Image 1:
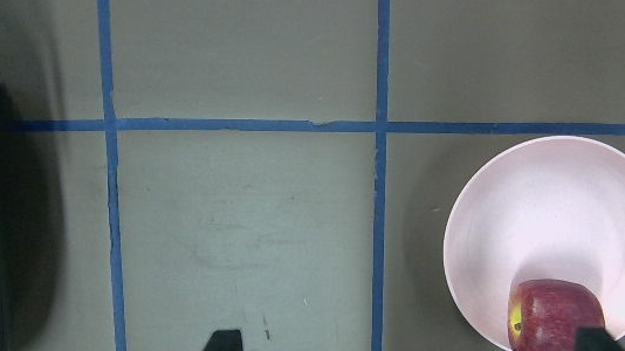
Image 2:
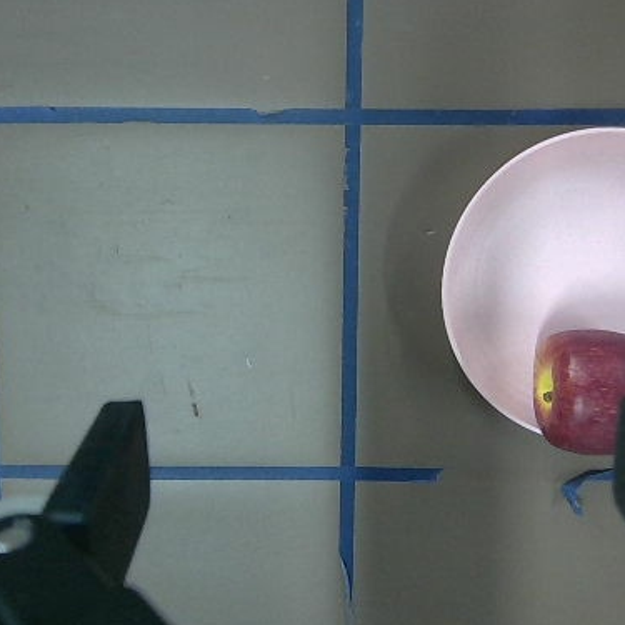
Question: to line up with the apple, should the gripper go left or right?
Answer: right

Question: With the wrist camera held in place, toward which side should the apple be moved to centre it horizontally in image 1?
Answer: left

